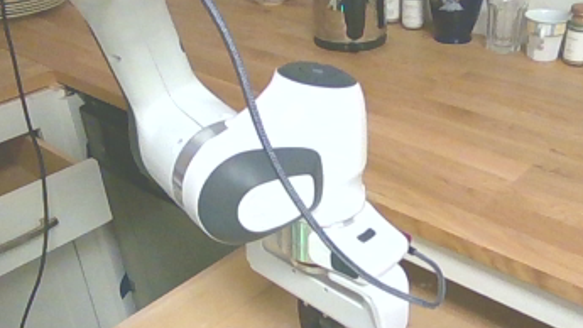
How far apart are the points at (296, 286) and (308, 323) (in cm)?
5.3
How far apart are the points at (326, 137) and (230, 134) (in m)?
0.080
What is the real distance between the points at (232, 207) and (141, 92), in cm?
13.7
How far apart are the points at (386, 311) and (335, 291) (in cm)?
6.4
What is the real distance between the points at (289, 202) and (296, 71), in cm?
11.0
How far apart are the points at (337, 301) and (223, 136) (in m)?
0.216
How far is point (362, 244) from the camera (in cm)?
60.1
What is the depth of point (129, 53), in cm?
52.7
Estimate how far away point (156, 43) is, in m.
0.537
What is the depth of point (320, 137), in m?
0.547
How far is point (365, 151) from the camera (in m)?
0.591
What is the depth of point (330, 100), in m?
0.539
